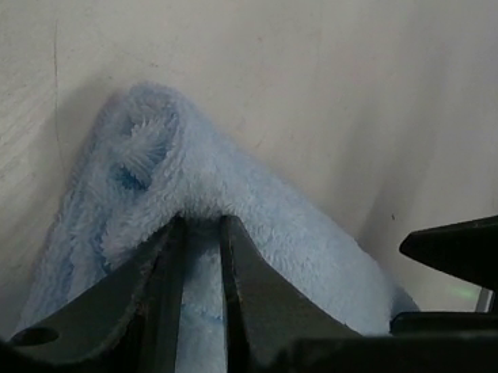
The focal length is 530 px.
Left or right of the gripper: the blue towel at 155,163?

Left

